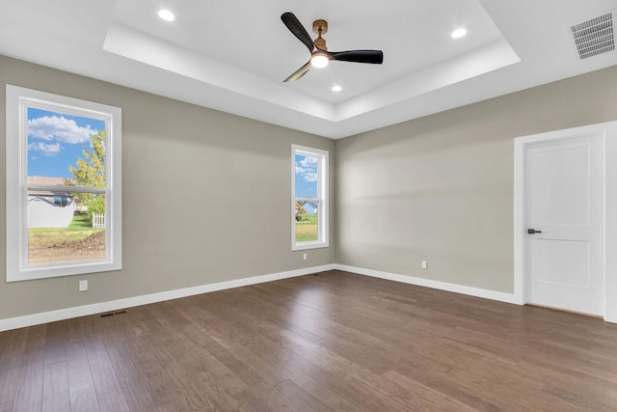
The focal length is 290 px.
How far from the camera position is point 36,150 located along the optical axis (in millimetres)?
3295

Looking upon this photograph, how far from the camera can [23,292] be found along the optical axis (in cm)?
312

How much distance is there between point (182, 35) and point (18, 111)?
6.27 feet

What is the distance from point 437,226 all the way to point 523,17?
9.70 ft

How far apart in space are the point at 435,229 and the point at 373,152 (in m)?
1.86

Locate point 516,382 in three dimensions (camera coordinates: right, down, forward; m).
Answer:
(1.49, 1.26, 2.09)

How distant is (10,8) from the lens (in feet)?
7.79

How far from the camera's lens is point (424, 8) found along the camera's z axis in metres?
2.79

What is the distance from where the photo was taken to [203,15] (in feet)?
9.53

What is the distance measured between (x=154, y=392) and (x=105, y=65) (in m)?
3.32

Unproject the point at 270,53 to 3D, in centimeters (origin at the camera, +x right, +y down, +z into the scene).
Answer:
(-47, -187, 358)

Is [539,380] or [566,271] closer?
[539,380]

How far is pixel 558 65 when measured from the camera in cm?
324

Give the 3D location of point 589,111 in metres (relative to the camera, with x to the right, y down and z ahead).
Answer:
(3.28, -1.10, 3.40)

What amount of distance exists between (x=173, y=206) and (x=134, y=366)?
2.31 metres

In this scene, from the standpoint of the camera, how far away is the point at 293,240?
5.56 metres

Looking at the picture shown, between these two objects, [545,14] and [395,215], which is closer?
[545,14]

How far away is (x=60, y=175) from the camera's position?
343cm

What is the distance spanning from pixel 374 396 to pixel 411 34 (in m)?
3.46

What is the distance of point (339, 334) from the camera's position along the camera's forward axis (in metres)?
2.93

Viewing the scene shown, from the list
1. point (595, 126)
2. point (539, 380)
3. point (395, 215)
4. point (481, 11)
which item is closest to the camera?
point (539, 380)

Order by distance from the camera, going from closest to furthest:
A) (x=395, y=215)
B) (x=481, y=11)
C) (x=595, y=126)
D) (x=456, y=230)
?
1. (x=481, y=11)
2. (x=595, y=126)
3. (x=456, y=230)
4. (x=395, y=215)

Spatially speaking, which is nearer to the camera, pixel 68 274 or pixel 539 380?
pixel 539 380
